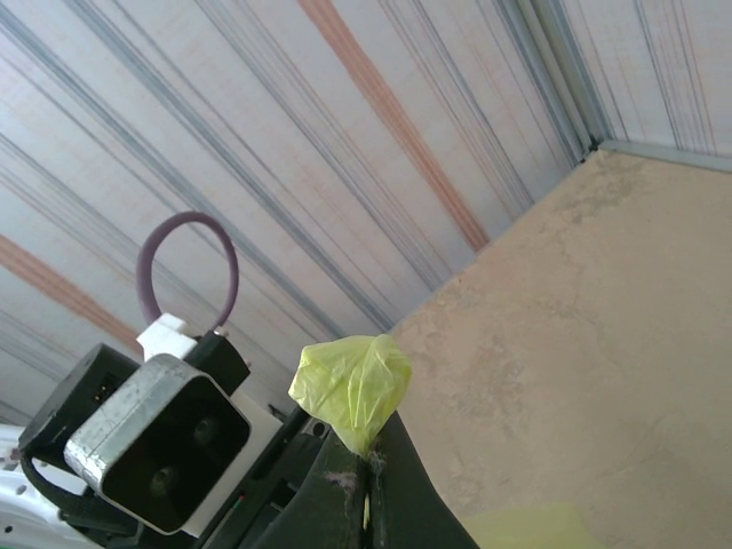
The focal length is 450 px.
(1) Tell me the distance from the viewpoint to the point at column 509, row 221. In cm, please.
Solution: 80.7 cm.
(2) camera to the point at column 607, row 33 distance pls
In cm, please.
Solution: 60.1 cm.
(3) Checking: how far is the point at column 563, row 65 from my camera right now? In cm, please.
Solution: 69.3 cm.
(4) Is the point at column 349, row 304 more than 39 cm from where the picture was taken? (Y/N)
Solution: Y.
